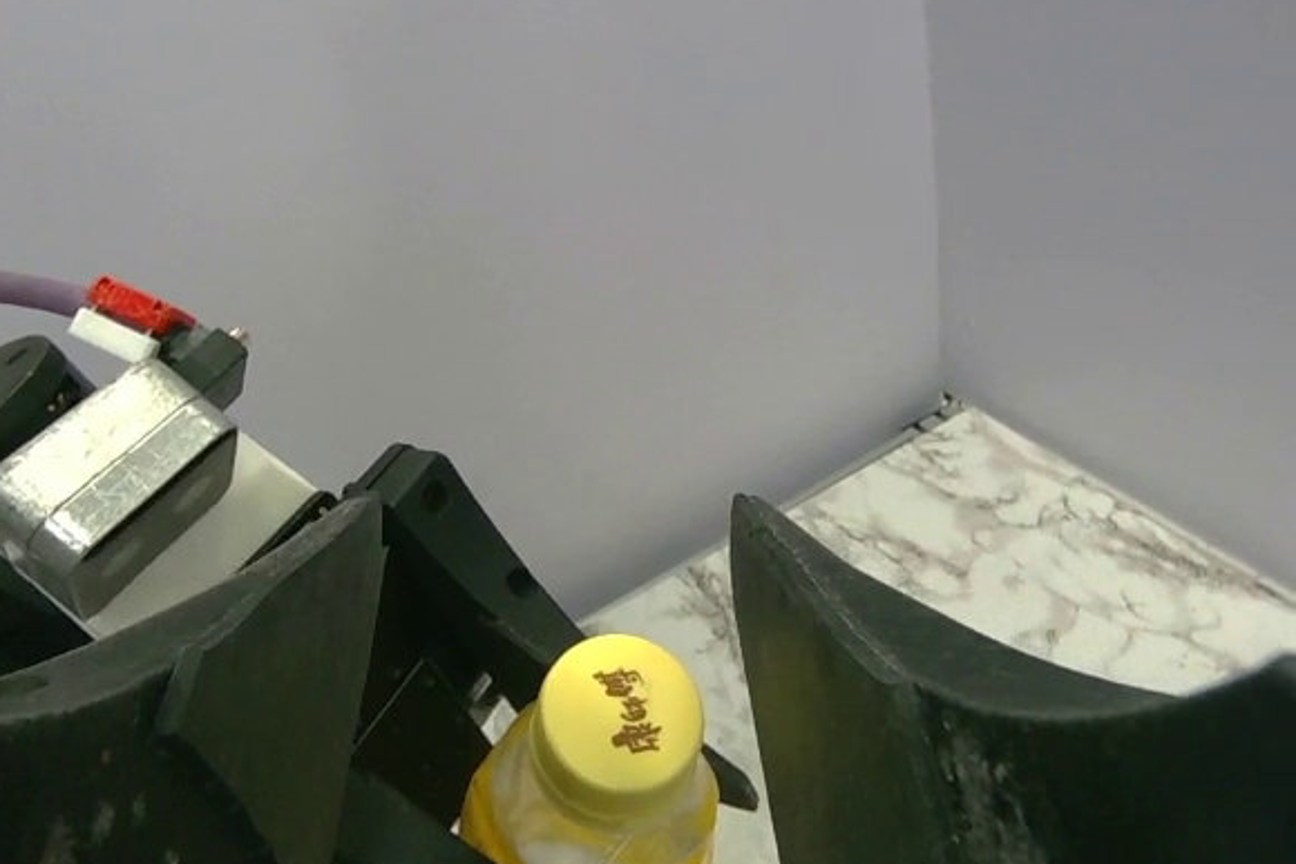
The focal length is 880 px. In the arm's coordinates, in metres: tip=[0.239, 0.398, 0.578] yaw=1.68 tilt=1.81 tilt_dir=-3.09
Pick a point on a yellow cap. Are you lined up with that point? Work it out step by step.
Yellow cap: at (617, 722)
Where the gripper would land, going straight down: (592, 623)
Offset right in the picture ≈ 0.004 m
Offset up in the picture ≈ -0.019 m
Picture right, in the arm's axes = (cos(yaw), sin(yaw)) = (cos(1.68), sin(1.68)) = (-0.109, 0.994)
Picture up, in the arm's axes = (-sin(yaw), cos(yaw)) = (-0.994, -0.109)
Move = offset right * picture right + offset up * picture up = 0.004 * (-0.109, 0.994) + (-0.019) * (-0.994, -0.109) = (0.018, 0.006) m
Goal = tip + move = (0.239, 0.398) + (0.018, 0.006) = (0.257, 0.404) m
Length of the move = sqrt(0.018^2 + 0.006^2) = 0.019 m
Lined up (within 0.02 m)? 0.019 < 0.02, so yes
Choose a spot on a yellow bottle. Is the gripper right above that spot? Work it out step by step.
Yellow bottle: at (593, 800)
Where the gripper would land, going straight down: (592, 623)
Offset right in the picture ≈ -0.003 m
Offset up in the picture ≈ -0.028 m
Picture right, in the arm's axes = (cos(yaw), sin(yaw)) = (cos(1.68), sin(1.68)) = (-0.109, 0.994)
Picture up, in the arm's axes = (-sin(yaw), cos(yaw)) = (-0.994, -0.109)
Move = offset right * picture right + offset up * picture up = -0.003 * (-0.109, 0.994) + (-0.028) * (-0.994, -0.109) = (0.028, 0.000) m
Goal = tip + move = (0.239, 0.398) + (0.028, 0.000) = (0.267, 0.398) m
Length of the move = sqrt(0.028^2 + 0.000^2) = 0.028 m
Lined up (within 0.02 m)? 0.028 >= 0.02, so no
